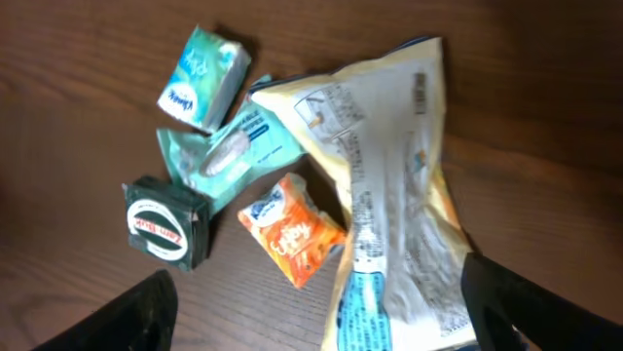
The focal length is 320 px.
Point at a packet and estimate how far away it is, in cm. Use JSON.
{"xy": [295, 230], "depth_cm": 21.5}
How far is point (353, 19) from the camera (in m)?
0.26
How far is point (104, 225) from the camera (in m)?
0.29
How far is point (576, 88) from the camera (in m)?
0.22
